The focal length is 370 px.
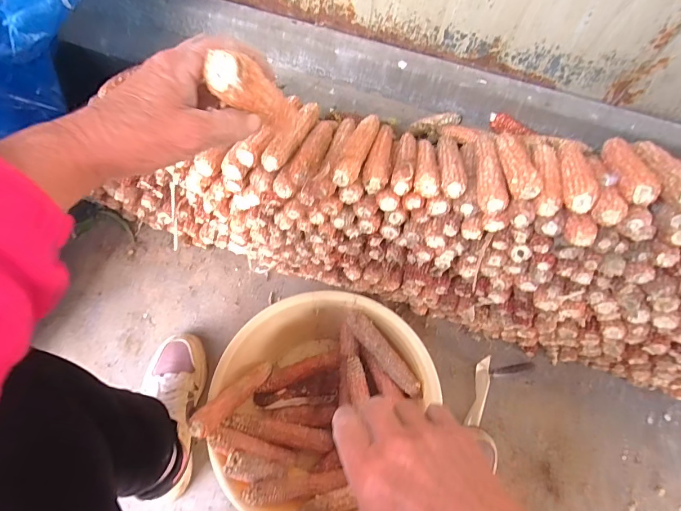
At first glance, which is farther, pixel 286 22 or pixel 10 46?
pixel 286 22

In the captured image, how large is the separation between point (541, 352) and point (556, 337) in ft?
0.325

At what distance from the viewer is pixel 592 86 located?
545 millimetres

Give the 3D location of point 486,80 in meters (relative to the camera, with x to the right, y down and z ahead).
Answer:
(0.222, -0.265, 0.560)

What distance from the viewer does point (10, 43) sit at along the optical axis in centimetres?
46.4

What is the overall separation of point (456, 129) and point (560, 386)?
501 millimetres

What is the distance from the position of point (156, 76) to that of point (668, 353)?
710mm

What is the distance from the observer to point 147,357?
0.666 m

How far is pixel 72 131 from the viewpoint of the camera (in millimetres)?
205

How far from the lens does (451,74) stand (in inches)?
22.15

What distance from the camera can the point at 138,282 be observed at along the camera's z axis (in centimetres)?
71.0

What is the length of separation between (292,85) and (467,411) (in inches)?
25.69

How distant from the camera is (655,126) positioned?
53.3 centimetres

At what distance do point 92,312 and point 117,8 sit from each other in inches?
21.50

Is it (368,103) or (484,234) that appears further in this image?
(368,103)

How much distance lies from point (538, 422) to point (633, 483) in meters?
0.171

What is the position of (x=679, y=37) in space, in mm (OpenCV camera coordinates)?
(417, -268, 454)

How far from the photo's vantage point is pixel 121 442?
1.471 feet

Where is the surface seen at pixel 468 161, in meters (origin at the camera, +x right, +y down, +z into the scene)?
(0.174, -0.128, 0.501)

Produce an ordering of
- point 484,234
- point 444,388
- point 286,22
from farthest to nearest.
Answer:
point 444,388 > point 286,22 > point 484,234

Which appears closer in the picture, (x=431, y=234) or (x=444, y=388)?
(x=431, y=234)

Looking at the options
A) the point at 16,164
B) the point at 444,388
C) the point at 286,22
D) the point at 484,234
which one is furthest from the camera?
the point at 444,388

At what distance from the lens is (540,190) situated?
1.304 ft
